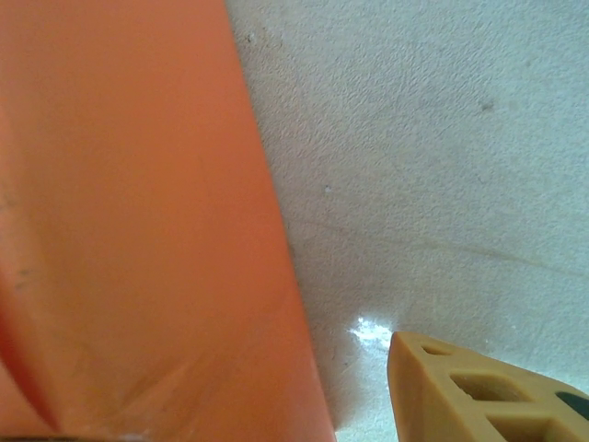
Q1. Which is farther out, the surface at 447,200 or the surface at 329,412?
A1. surface at 329,412

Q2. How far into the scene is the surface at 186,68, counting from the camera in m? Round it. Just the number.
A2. 0.08

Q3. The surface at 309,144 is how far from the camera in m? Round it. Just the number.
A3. 0.10

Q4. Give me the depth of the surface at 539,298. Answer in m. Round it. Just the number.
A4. 0.09

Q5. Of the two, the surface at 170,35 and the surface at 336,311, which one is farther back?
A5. surface at 336,311

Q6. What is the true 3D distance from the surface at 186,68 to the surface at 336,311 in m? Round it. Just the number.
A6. 0.07

